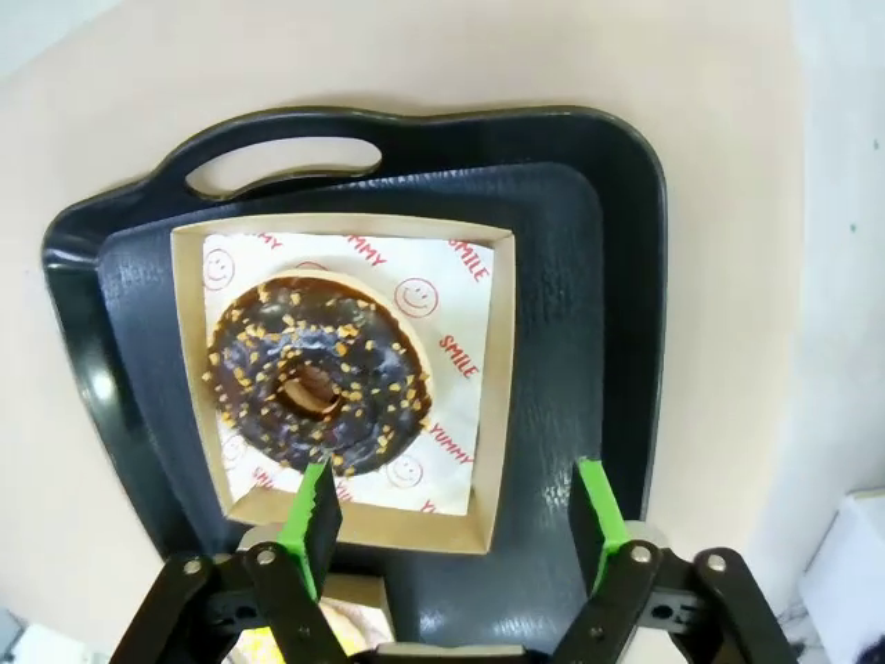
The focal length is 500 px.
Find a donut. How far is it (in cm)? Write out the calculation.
Position in the image: (346, 388)
Endpoints: (230, 304), (409, 443)
Size in the image = sqrt((409 - 230)^2 + (443 - 304)^2) = 227 px
Physical size: about 9.3 cm
Depth = focal length * physical size / size in the image = 500 * 9.3 / 227 = 20.5 cm
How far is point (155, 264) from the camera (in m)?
0.214
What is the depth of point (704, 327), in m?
0.206
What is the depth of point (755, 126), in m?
0.169
